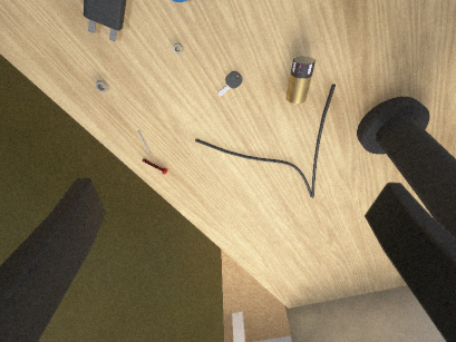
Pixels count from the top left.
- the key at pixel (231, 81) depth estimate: 0.326 m
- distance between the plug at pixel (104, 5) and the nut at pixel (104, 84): 0.093 m
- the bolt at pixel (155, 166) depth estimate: 0.414 m
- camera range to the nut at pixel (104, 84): 0.314 m
